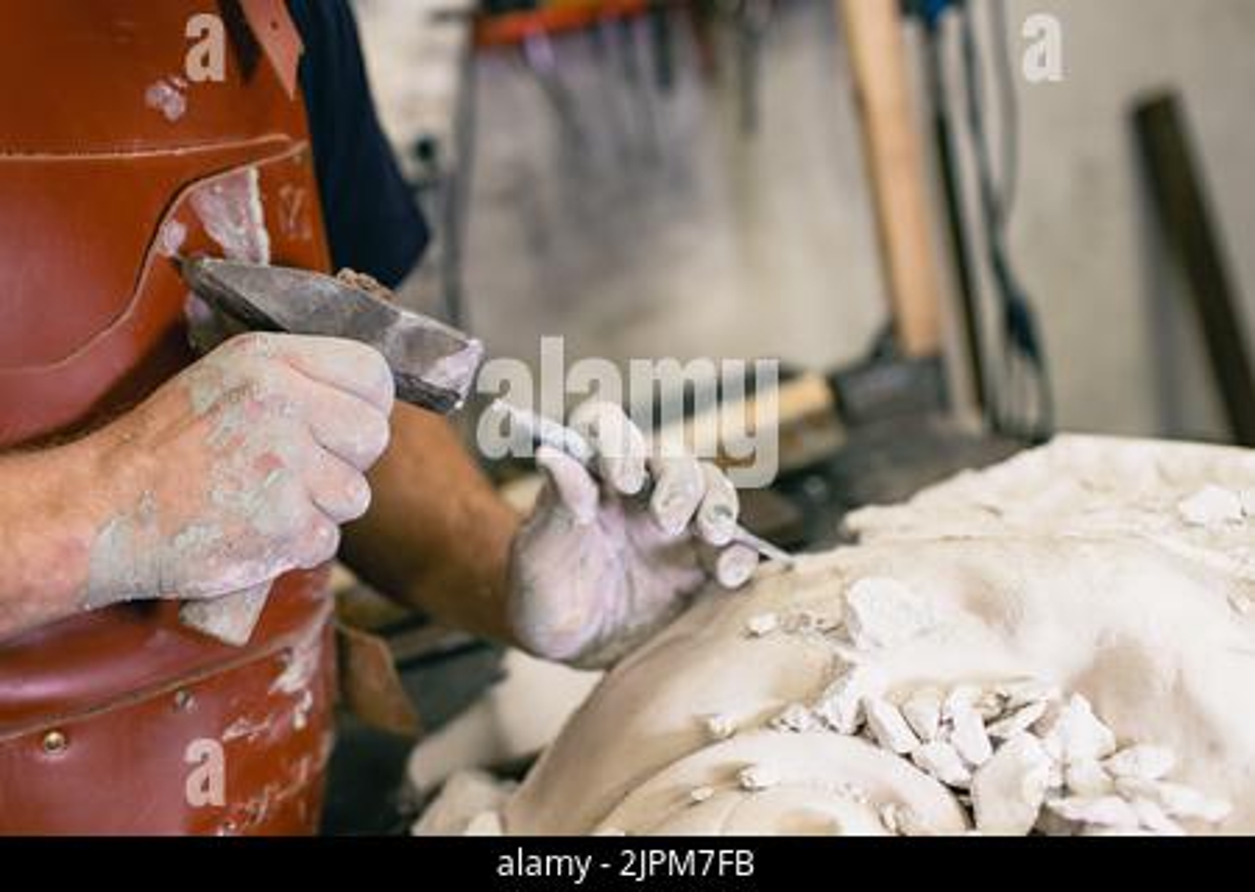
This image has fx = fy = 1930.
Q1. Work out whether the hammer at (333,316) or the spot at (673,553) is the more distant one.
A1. spot at (673,553)

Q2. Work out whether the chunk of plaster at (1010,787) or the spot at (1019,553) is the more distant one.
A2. spot at (1019,553)

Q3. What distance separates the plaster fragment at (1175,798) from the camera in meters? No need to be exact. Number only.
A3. 0.68

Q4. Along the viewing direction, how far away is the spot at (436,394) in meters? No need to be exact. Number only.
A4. 0.77

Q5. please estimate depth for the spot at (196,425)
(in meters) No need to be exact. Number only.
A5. 0.73

